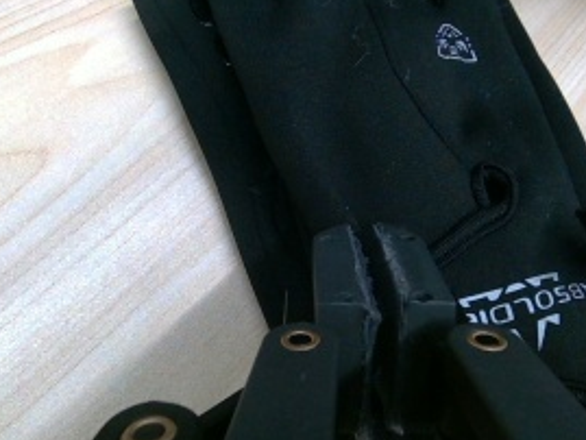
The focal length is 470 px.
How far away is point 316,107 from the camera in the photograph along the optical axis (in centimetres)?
12.1

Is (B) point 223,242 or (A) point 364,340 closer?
(A) point 364,340

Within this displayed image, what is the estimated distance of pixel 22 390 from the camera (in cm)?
10.4

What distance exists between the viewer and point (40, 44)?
141 millimetres

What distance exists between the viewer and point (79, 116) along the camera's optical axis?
0.134m

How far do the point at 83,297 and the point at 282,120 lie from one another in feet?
0.208

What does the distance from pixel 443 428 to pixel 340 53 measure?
3.84 inches

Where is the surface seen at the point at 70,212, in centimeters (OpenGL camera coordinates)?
(-5.6, 0.2, -12.3)

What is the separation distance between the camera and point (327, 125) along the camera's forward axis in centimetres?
11.8

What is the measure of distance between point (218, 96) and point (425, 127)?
0.181 ft

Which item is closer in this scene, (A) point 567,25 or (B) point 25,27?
(B) point 25,27

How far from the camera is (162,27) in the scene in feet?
0.462

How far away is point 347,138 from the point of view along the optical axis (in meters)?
0.117

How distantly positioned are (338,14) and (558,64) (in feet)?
0.336

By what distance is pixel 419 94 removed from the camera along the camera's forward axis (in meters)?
0.126

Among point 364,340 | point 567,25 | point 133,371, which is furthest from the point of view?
point 567,25

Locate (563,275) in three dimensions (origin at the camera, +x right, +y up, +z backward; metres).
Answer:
(0.067, -0.014, -0.112)

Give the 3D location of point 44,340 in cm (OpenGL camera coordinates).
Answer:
(-5.6, -2.7, -10.9)

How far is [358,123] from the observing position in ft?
0.391

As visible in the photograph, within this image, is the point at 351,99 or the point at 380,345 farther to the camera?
the point at 351,99

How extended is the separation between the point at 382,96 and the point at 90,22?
9.2 cm

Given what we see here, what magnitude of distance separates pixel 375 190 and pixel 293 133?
24 millimetres

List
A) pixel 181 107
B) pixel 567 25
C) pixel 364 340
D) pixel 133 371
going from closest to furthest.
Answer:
pixel 364 340
pixel 133 371
pixel 181 107
pixel 567 25
